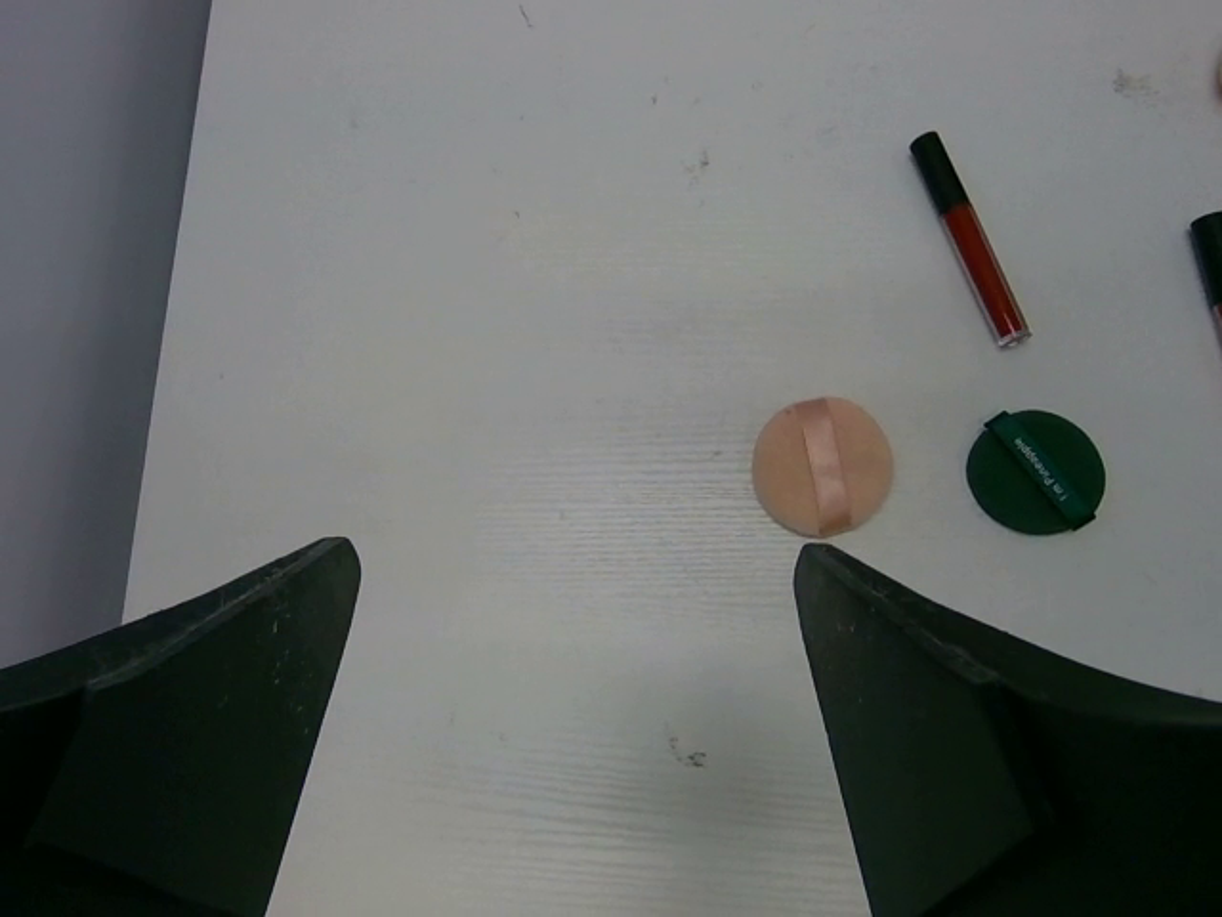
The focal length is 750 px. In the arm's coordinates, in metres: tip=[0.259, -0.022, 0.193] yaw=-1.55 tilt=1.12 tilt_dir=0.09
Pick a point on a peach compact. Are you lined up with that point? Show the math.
Peach compact: at (821, 469)
Where the gripper would land if lowered vertically: (655, 603)
Error right in the picture ≈ 0.071 m
Error up in the picture ≈ 0.054 m
Picture right, in the arm's axes = (cos(yaw), sin(yaw)) = (cos(-1.55), sin(-1.55)) = (0.021, -1.000)
Picture up, in the arm's axes = (-sin(yaw), cos(yaw)) = (1.000, 0.021)
Move = error right × picture right + error up × picture up = 0.071 × (0.021, -1.000) + 0.054 × (1.000, 0.021) = (0.055, -0.070) m
Target = tip + move = (0.259, -0.022) + (0.055, -0.070) = (0.314, -0.092) m
Length of the move = √(0.055² + (-0.070)²) = 0.089 m
Lined up (within 0.02 m)? 0.089 ≥ 0.02, so no
